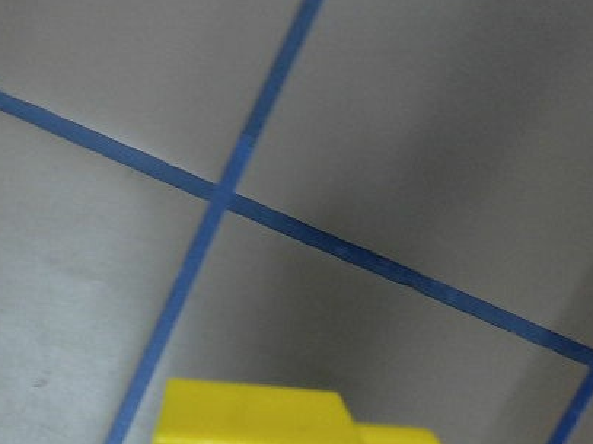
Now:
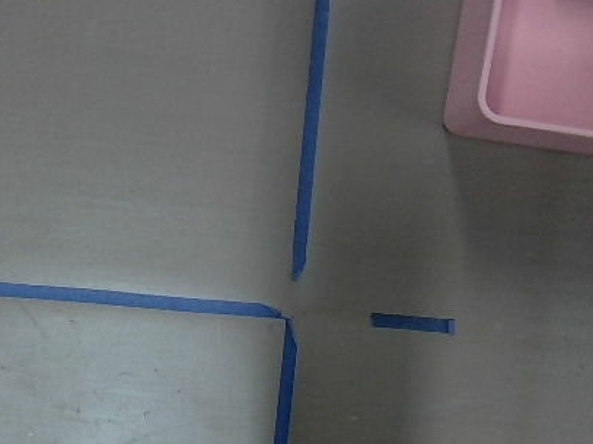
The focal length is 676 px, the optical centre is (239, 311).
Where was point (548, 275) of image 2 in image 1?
out of view
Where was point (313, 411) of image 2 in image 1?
out of view
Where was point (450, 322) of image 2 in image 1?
out of view
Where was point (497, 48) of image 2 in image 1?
out of view
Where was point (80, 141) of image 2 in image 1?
out of view
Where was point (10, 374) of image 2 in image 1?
out of view
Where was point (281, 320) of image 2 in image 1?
out of view
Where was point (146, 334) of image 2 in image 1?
out of view
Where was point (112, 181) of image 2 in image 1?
out of view
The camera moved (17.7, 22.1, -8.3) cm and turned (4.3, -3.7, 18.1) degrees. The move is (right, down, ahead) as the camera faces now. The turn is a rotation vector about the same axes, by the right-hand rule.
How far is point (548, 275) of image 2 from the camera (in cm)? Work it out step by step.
In image 1: out of view, so can't triangulate
Depth ≈ 47.9 cm
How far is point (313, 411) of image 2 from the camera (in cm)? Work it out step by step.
In image 1: out of view, so can't triangulate
Depth ≈ 49.4 cm
